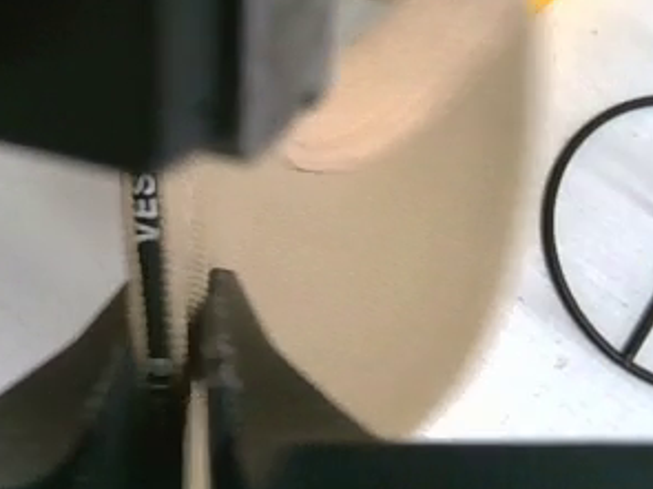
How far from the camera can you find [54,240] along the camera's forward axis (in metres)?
0.376

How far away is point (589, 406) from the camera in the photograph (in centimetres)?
40.4

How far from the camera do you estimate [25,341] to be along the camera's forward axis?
1.197 feet

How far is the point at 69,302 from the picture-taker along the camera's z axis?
0.372 m

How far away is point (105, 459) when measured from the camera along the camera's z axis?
3.48 inches

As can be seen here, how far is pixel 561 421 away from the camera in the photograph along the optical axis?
1.313ft

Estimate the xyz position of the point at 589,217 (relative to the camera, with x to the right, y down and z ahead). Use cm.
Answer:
(12.2, -1.3, 42.4)

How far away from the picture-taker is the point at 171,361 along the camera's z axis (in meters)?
0.113

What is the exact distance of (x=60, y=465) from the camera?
68mm

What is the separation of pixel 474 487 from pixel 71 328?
35.6 cm

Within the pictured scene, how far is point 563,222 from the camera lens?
421 mm

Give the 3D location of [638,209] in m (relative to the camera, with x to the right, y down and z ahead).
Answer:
(0.146, -0.017, 0.429)

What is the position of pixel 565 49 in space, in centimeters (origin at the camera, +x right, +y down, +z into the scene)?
(11.7, -9.7, 44.1)
